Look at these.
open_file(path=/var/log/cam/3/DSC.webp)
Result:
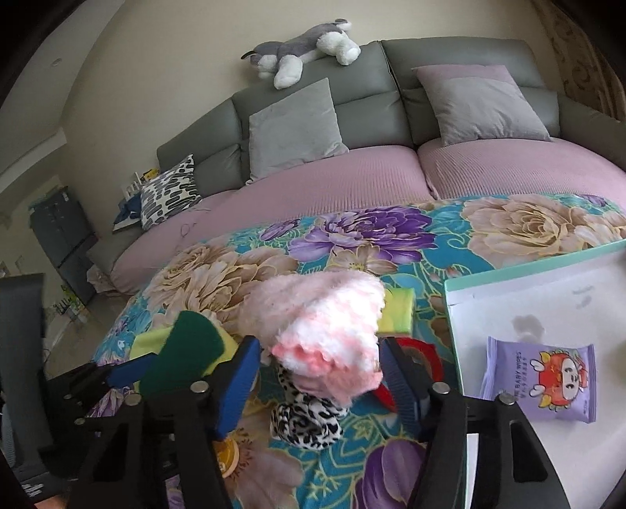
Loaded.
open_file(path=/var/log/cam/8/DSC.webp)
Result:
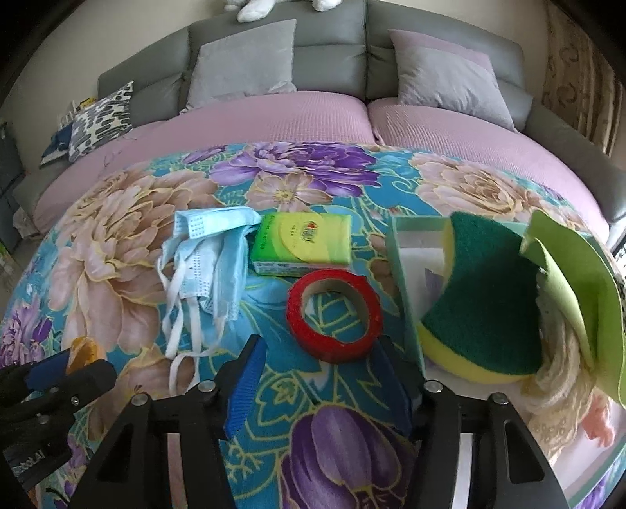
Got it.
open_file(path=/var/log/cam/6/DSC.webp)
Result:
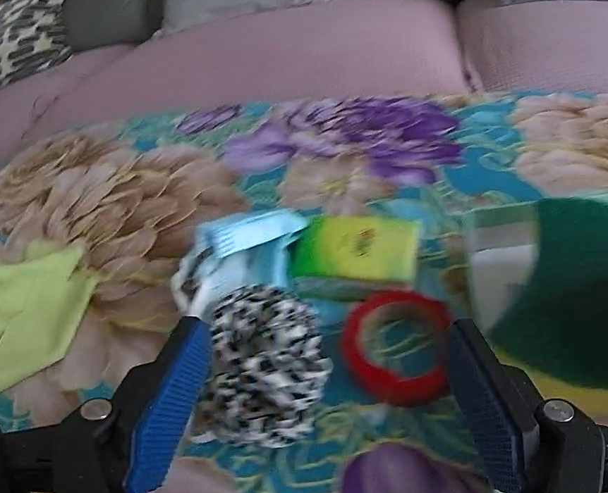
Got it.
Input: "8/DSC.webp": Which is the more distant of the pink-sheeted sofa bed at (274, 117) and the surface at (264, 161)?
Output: pink-sheeted sofa bed at (274, 117)
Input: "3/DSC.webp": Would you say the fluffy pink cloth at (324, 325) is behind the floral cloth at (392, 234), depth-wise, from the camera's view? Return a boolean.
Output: false
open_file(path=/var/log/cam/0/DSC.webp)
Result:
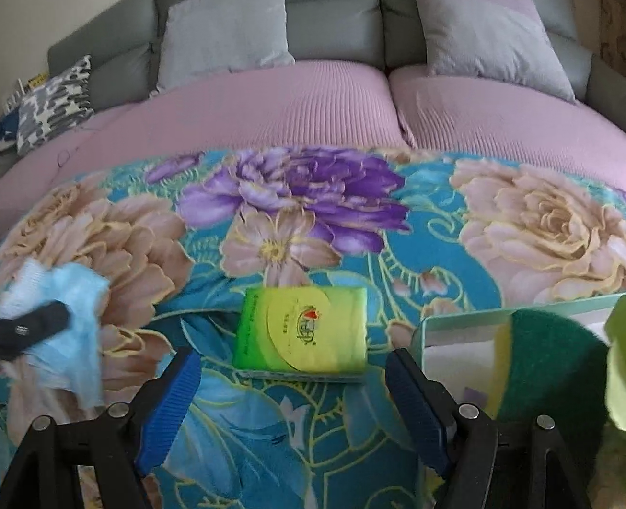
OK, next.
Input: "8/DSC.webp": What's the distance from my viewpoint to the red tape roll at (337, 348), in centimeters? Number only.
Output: 12.2
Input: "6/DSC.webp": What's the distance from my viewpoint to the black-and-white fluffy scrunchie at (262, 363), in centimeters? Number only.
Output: 16.7
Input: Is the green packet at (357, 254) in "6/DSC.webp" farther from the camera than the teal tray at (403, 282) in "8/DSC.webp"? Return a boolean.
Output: true
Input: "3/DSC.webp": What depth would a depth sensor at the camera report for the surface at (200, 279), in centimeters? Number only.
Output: 37.1
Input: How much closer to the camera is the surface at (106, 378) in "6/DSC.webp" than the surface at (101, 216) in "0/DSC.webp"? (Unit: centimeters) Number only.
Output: 3.5
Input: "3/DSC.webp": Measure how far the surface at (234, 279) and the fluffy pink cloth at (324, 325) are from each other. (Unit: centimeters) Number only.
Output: 25.8
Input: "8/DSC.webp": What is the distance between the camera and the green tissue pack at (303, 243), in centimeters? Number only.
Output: 15.1
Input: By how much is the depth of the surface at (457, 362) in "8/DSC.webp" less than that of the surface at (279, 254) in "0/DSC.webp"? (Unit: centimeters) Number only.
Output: 10.6
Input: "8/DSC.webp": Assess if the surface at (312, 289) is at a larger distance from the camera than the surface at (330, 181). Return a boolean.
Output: false
